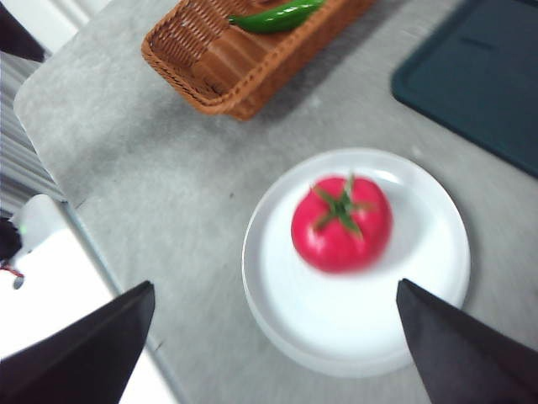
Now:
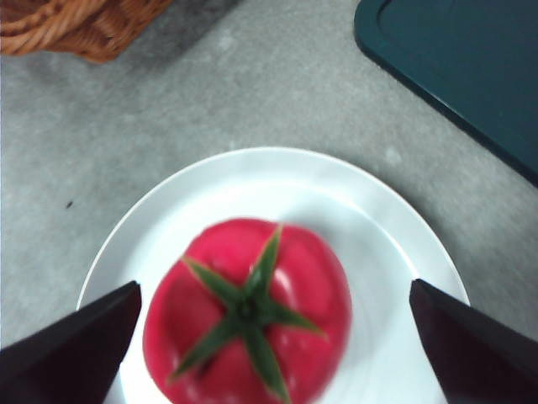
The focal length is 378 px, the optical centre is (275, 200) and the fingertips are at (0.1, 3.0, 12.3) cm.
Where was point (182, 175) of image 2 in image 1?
[298, 169]
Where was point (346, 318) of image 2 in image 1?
[390, 219]
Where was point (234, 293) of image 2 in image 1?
[334, 201]
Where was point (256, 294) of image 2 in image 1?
[344, 201]
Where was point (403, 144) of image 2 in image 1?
[423, 144]
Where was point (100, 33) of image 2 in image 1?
[248, 103]
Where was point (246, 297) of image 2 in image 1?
[340, 202]
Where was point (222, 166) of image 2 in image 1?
[319, 163]
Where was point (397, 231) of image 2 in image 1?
[420, 188]
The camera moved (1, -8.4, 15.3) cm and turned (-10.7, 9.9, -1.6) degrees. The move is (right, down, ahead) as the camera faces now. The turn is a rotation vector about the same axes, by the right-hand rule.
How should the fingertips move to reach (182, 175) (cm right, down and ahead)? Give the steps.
In image 1: (298, 169)
Lens distortion: small
Without the rotation = (298, 169) rotated by (10.7, -9.9, 1.6) degrees = (234, 95)
Parallax in y = 95 − 175 = -80 px
Pixels from centre = 95 − 200 = -105 px
Depth = (focal length × move down − pixels from centre × move ahead) / parallax = (378 × (-8.4) − (-105) × 15.3) / (-80) = (-3175.2 − (-1606.5)) / (-80) = -1568.7 / (-80) = 19.6 cm
Right of the camera = (x − centre x) × depth / focal length = (182 − 275) × 19.6 / 378 = -4.8 cm
Down from the camera = (y − centre y) × depth / focal length = (175 − 200) × 19.6 / 378 = -1.3 cm
Offset = (right, down, depth) − fingertips = (-4.8, -1.3, 19.6) − (0.1, 3.0, 12.3) = (-4.9, -4.3, 7.3) cm
Between the fingers? no
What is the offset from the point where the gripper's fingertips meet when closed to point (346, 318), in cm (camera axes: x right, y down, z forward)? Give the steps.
In image 1: (390, 219)
Lens distortion: small
Without the rotation = (390, 219) rotated by (10.7, -9.9, 1.6) degrees = (322, 151)
Parallax in y = 151 − 318 = -167 px
Pixels from centre = 151 − 200 = -49 px
Depth = (focal length × move down − pixels from centre × move ahead) / parallax = (378 × (-8.4) − (-49) × 15.3) / (-167) = (-3175.2 − (-749.7)) / (-167) = -2425.5 / (-167) = 14.5 cm
Right of the camera = (x − centre x) × depth / focal length = (346 − 275) × 14.5 / 378 = 2.7 cm
Down from the camera = (y − centre y) × depth / focal length = (318 − 200) × 14.5 / 378 = 4.5 cm
Offset = (right, down, depth) − fingertips = (2.7, 4.5, 14.5) − (0.1, 3.0, 12.3) = (2.6, 1.5, 2.2) cm
Between the fingers? no
